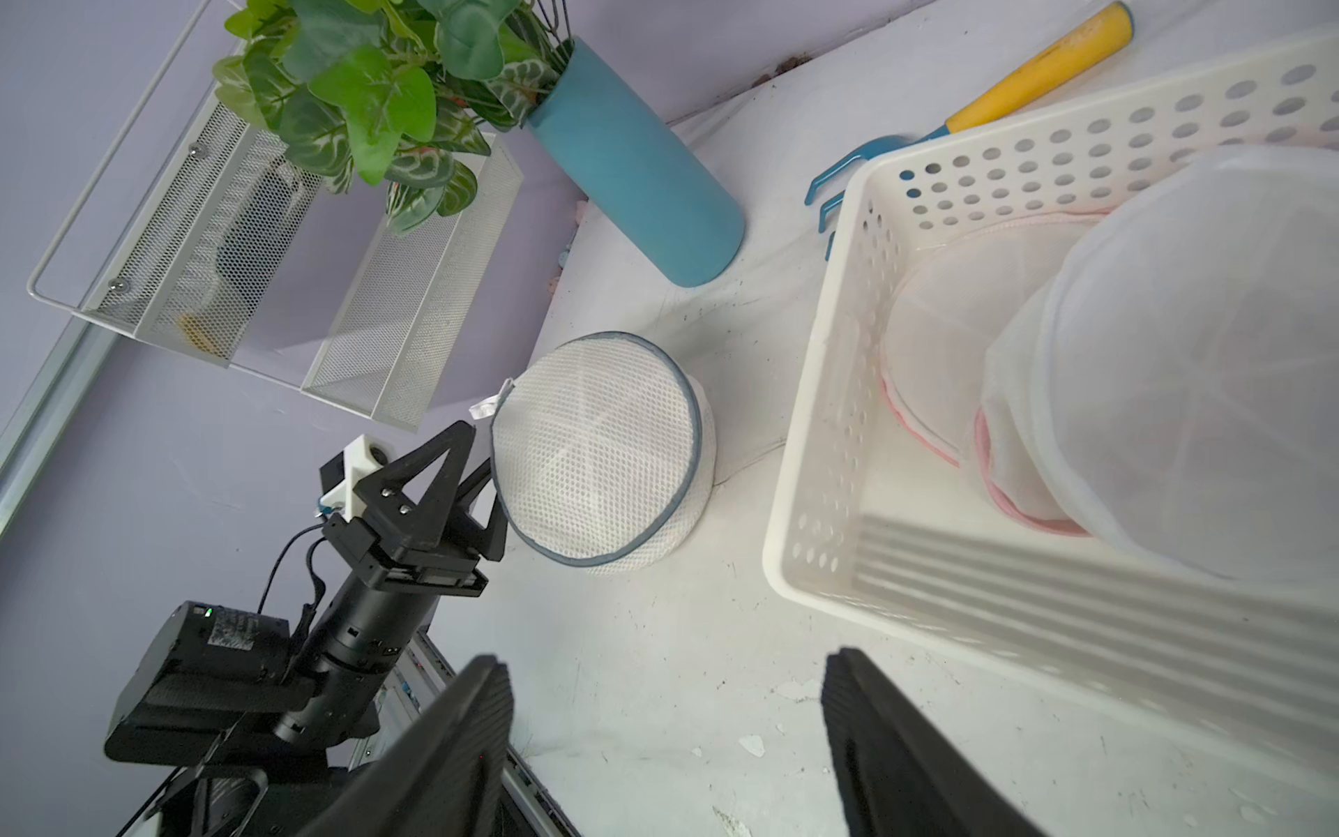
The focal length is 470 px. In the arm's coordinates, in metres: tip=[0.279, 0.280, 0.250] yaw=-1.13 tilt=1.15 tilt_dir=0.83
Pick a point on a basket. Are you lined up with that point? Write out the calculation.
Basket: pixel (1201, 658)
Going straight down, the gripper lands at: (954, 702)
Error right in the picture ≈ 0.099 m
Error up in the picture ≈ 0.014 m
Picture right, in the arm's axes = (cos(yaw), sin(yaw)) = (cos(-1.13), sin(-1.13)) = (0.427, -0.904)
Picture up, in the arm's axes = (-sin(yaw), cos(yaw)) = (0.904, 0.427)
Move = error right × picture right + error up × picture up = 0.099 × (0.427, -0.904) + 0.014 × (0.904, 0.427) = (0.055, -0.084) m
New position = tip + move = (0.279, 0.280) + (0.055, -0.084) = (0.334, 0.196) m
Length of the move = √(0.055² + (-0.084)²) = 0.100 m
Lined up (within 0.02 m)? 0.100 ≥ 0.02, so no
